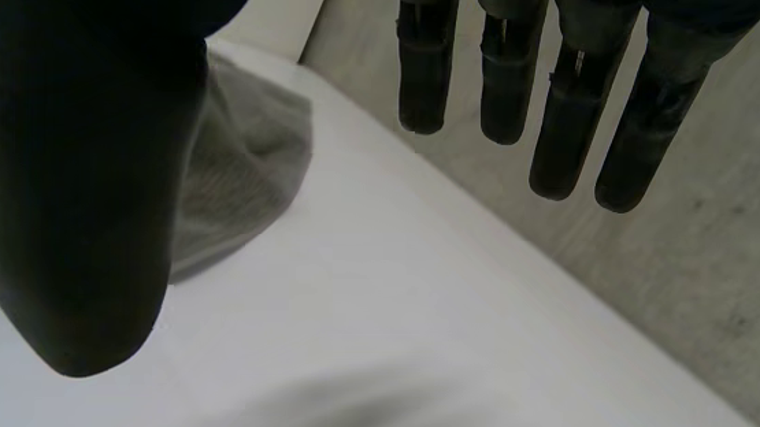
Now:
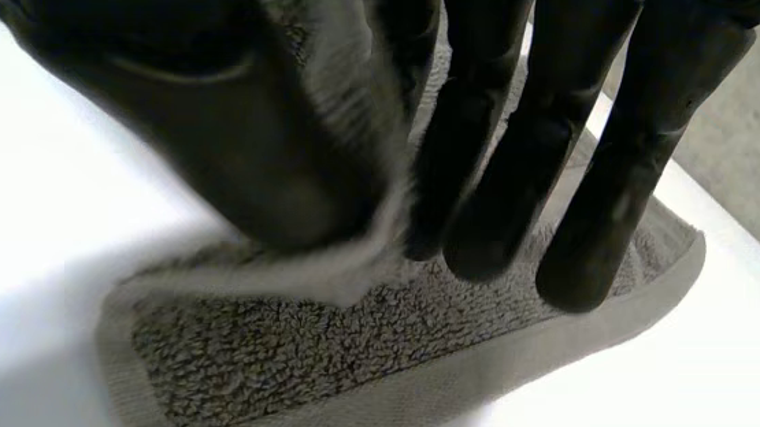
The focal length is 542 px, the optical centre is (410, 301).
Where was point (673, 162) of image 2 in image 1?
[735, 413]
